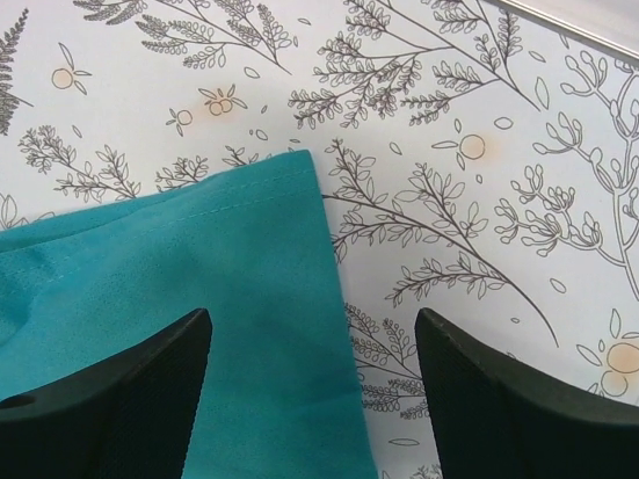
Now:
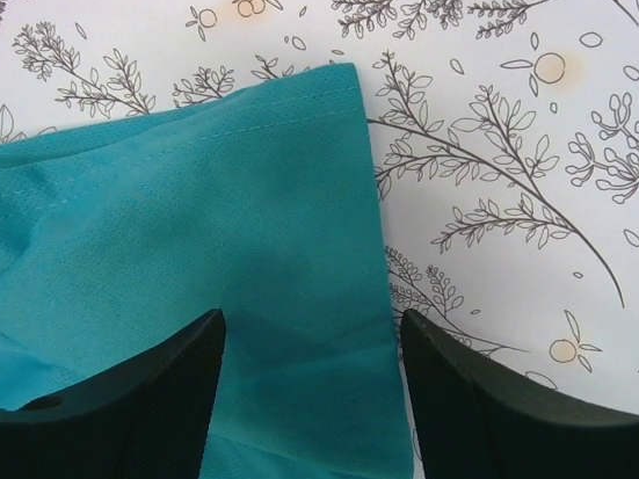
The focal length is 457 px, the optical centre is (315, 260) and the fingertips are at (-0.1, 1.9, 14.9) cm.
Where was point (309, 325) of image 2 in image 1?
[281, 377]
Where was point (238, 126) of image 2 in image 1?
[211, 207]
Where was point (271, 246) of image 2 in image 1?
[245, 308]
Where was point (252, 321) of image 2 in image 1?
[230, 375]
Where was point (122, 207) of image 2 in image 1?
[112, 280]
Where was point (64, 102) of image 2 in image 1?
[61, 191]
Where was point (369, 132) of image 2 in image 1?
[324, 206]
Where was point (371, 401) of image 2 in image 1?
[341, 445]
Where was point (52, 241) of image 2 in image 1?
[50, 313]
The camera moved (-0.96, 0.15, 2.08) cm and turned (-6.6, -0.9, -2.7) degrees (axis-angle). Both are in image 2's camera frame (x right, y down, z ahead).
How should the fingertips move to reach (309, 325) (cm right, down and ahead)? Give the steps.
Same point in image 1: (281, 377)
Lens distortion: small
Corrected for the turn = (281, 377) rotated by (6.6, 0.9, 2.7) degrees = (285, 321)
Parallax in x = 285 - 309 = -24 px
Pixels from centre = 285 - 315 = -30 px
Depth = (focal length * move right - pixels from centre * move ahead) / parallax = (457 * (-0.96) - (-30) * 2.08) / (-24) = (-438.72 - (-62.4)) / (-24) = -376.32 / (-24) = 15.7 cm
Right of the camera = (x - centre x) * depth / focal length = (309 - 315) * 15.7 / 457 = -0.2 cm
Down from the camera = (y - centre y) * depth / focal length = (325 - 260) * 15.7 / 457 = 2.2 cm
Offset = (right, down, depth) - fingertips = (-0.2, 2.2, 15.7) - (-0.1, 1.9, 14.9) = (-0.1, 0.3, 0.8) cm
Between the fingers? yes
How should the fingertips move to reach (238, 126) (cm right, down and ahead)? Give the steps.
Same point in image 1: (211, 207)
Lens distortion: small
Corrected for the turn = (211, 207) rotated by (6.6, 0.9, 2.7) degrees = (220, 148)
Parallax in y = 148 - 126 = 22 px
Pixels from centre = 148 - 260 = -112 px
Depth = (focal length * move down - pixels from centre * move ahead) / parallax = (457 * 0.15 - (-112) * 2.08) / 22 = (68.55 - (-232.96)) / 22 = 301.51 / 22 = 13.7 cm
Right of the camera = (x - centre x) * depth / focal length = (238 - 315) * 13.7 / 457 = -2.3 cm
Down from the camera = (y - centre y) * depth / focal length = (126 - 260) * 13.7 / 457 = -4.0 cm
Offset = (right, down, depth) - fingertips = (-2.3, -4.0, 13.7) - (-0.1, 1.9, 14.9) = (-2.2, -5.9, -1.2) cm
Between the fingers? no
